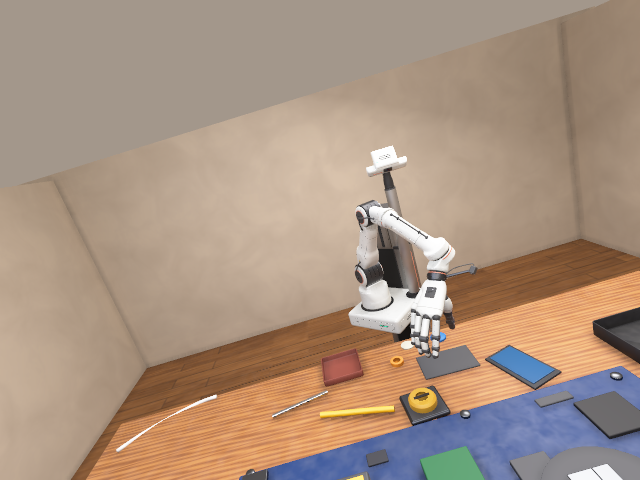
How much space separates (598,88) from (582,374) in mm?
2706

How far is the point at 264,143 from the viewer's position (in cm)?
304.4

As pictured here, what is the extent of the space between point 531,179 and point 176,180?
10.603 feet

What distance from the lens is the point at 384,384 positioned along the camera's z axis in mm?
1300

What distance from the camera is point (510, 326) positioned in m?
1.402

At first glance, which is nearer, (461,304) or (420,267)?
(461,304)

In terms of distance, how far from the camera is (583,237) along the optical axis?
3415 millimetres

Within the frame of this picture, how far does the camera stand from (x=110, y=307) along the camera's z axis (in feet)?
10.704

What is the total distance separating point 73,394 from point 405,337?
7.979ft

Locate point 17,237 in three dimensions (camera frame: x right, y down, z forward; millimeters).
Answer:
(-2155, -18, 2502)

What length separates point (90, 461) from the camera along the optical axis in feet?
8.079

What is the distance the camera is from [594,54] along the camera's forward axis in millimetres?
2716

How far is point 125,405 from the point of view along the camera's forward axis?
3004 mm

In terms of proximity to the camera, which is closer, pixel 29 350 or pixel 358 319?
pixel 358 319

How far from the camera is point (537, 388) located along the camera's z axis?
3.560ft

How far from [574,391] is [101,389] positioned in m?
3.207

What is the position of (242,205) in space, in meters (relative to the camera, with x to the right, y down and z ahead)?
(-0.699, -0.311, 3.170)

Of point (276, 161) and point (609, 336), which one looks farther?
point (276, 161)

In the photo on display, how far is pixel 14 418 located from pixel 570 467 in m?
2.792

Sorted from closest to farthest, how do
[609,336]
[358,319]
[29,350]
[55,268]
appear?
1. [609,336]
2. [358,319]
3. [29,350]
4. [55,268]

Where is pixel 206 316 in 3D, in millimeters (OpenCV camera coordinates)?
(-1107, 746, 3426)

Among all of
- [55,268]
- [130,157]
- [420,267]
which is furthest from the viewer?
[420,267]

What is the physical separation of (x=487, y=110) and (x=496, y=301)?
1.654 m
